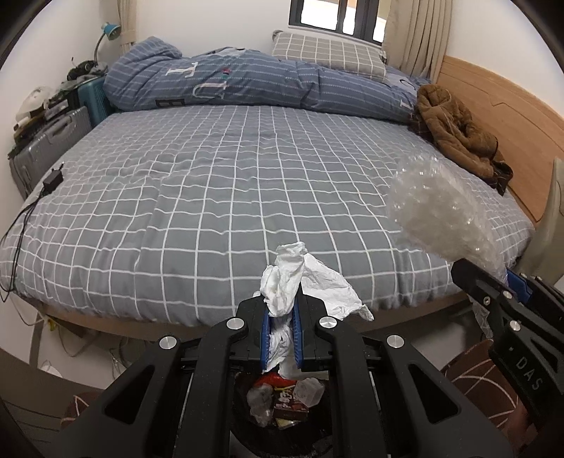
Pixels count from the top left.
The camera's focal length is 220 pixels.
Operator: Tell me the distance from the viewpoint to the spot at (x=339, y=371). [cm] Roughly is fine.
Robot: 5 cm from the camera.
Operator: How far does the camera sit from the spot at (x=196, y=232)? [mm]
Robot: Looks like 298 mm.
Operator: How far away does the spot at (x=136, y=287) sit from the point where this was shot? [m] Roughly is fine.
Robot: It's roughly 0.24 m from the lens.
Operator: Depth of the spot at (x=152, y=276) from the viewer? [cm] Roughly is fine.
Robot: 25 cm, roughly.
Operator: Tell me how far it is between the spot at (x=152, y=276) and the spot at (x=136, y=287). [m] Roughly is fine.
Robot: Around 0.03 m.
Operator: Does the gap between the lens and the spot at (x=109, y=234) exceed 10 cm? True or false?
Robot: true
